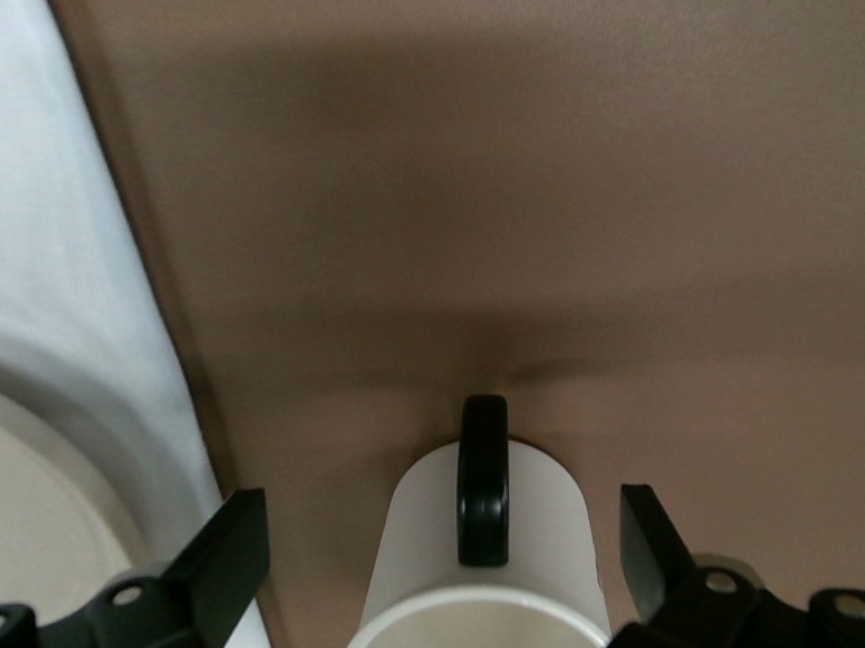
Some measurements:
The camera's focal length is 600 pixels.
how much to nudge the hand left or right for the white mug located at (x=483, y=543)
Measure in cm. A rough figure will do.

1 centimeter to the right

